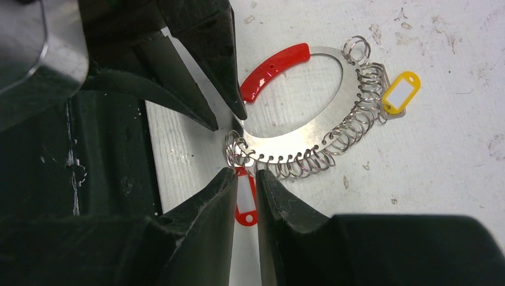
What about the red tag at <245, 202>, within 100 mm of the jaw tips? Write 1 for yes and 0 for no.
1

